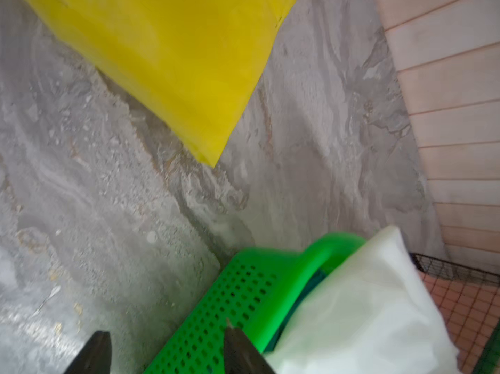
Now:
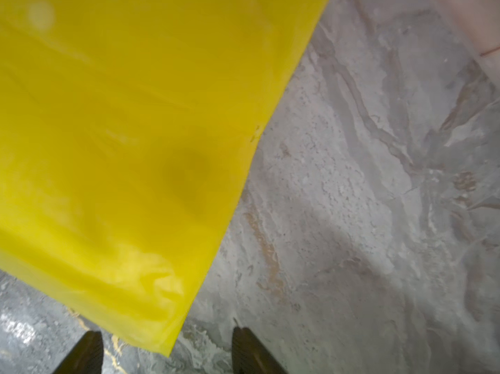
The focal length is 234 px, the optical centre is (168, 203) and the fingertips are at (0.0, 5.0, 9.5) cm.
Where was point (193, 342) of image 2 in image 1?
[217, 178]
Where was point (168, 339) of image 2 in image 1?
[218, 148]
